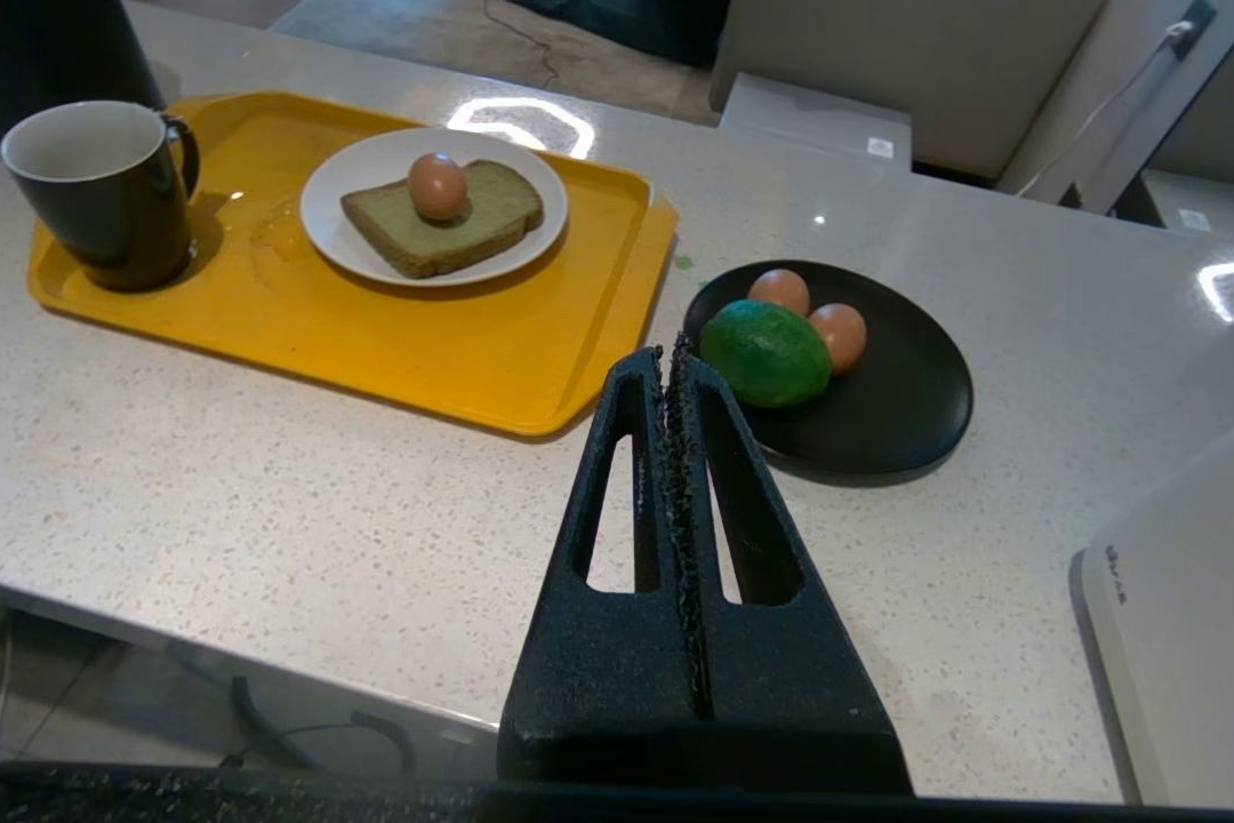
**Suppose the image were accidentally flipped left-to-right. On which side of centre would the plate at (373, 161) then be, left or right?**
right

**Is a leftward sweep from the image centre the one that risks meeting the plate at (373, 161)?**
yes

